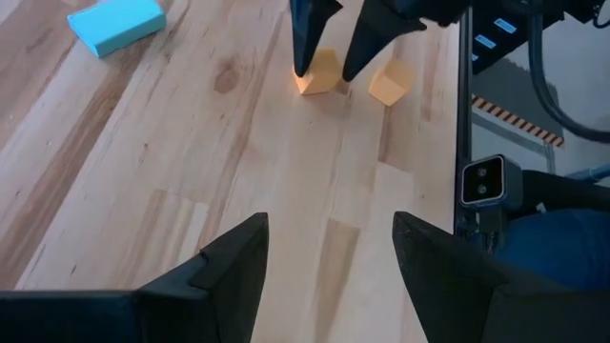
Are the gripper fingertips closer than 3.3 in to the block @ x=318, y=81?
no
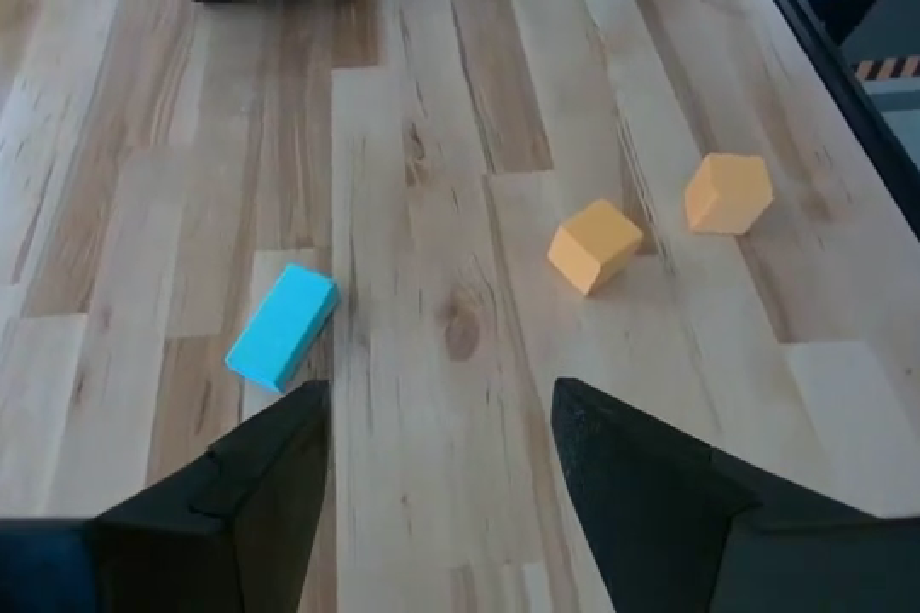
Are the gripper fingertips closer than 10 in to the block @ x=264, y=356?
yes
